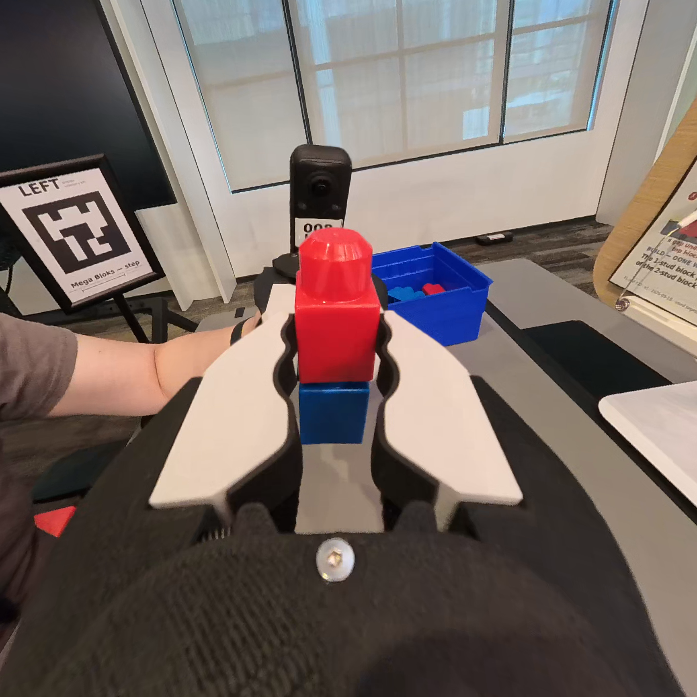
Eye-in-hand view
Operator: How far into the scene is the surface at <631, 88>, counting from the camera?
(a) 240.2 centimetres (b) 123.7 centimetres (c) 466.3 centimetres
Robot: (a) 240.2 centimetres
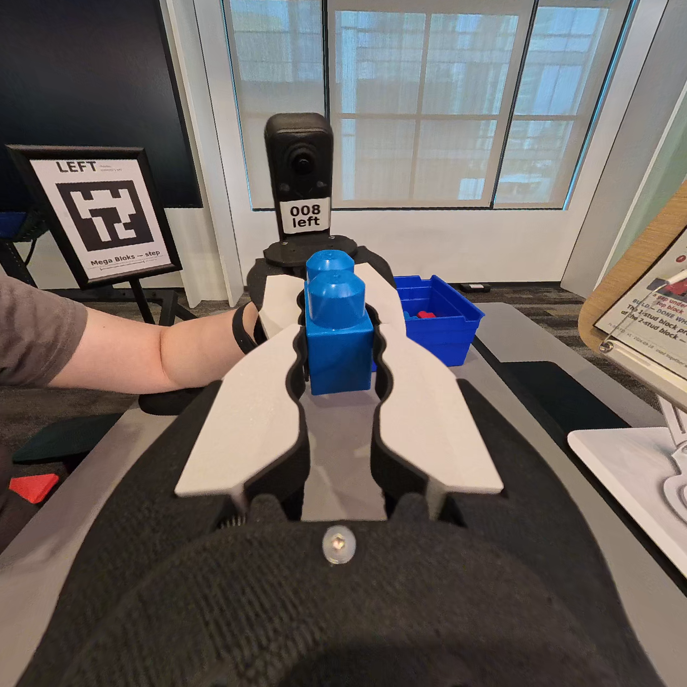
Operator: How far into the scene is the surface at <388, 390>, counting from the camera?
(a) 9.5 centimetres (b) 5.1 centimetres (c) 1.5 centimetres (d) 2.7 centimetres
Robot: (a) 9.5 centimetres
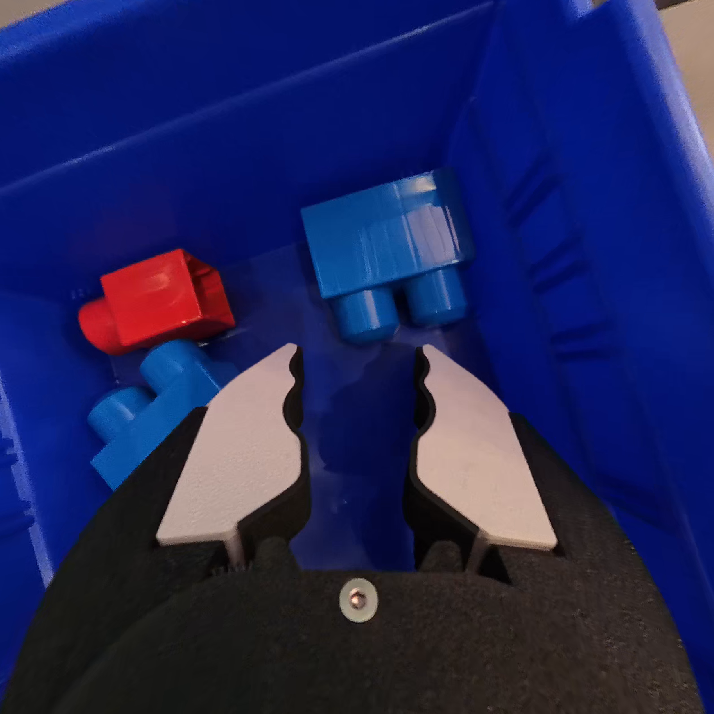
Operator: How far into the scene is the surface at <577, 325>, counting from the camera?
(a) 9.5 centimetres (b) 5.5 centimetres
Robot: (a) 9.5 centimetres
